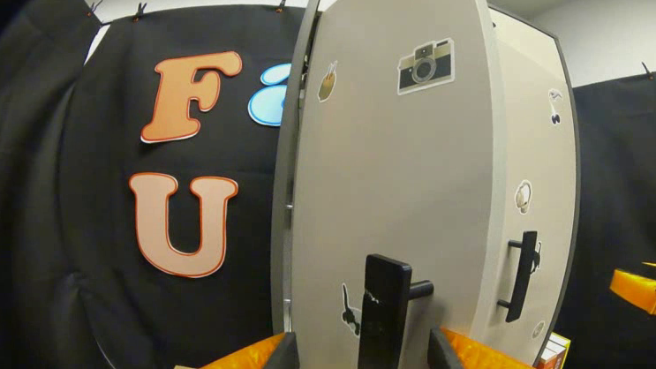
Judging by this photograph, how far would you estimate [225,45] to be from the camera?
28.88 inches

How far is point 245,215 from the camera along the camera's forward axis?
735mm

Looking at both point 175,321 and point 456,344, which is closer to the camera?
point 456,344

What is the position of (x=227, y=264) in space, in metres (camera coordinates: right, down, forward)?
(-0.285, 0.244, 0.721)

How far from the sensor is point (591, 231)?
66.8cm

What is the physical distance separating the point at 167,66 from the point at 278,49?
0.349 metres

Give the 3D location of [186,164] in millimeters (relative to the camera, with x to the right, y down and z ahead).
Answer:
(-388, -67, 705)

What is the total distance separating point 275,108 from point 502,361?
78.1cm

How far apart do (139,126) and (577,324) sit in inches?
65.34

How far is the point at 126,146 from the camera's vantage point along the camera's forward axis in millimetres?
671

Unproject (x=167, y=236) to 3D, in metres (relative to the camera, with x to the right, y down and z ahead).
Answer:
(-0.453, 0.151, 0.687)

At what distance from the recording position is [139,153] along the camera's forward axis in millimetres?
677

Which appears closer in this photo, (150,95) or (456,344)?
(456,344)

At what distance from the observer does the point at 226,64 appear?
2.396 feet

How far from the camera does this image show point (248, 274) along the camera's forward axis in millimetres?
734

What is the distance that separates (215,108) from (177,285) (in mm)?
574

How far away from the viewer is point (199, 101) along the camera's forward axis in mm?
716

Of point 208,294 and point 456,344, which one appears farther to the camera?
point 208,294

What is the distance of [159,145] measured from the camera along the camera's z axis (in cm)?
68.9

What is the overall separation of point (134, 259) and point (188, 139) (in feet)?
1.399

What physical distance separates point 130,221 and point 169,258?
172mm
